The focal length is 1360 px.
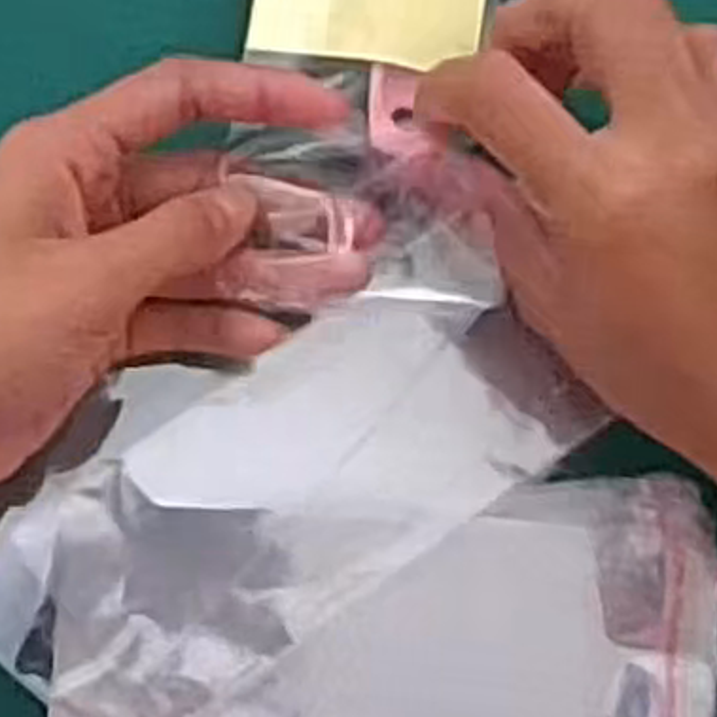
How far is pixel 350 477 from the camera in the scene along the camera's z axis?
38.9 centimetres

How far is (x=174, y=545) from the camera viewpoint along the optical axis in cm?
37.4

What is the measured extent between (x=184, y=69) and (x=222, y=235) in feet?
0.134

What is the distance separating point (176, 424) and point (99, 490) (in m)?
0.029

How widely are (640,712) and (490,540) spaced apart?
0.208 ft

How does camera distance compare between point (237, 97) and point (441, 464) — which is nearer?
point (237, 97)

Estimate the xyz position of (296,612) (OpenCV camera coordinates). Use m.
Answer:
(-0.018, 0.072, 0.381)

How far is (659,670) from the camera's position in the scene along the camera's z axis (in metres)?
0.383

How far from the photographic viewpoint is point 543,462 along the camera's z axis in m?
0.391

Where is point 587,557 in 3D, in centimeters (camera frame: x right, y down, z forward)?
(6.5, 5.7, 38.8)

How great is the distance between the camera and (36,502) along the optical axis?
14.32 inches

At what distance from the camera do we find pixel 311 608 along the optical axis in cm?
38.2

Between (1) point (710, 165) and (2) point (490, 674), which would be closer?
(1) point (710, 165)

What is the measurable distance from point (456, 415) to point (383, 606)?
5.9 cm

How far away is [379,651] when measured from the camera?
0.384 m

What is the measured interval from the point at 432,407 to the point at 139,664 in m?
0.110

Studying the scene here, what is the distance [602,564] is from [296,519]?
88mm

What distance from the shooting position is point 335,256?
33.4 centimetres

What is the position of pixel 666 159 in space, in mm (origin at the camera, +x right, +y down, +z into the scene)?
(70, -45, 317)

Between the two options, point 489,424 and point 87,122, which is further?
point 489,424

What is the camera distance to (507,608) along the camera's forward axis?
388 mm
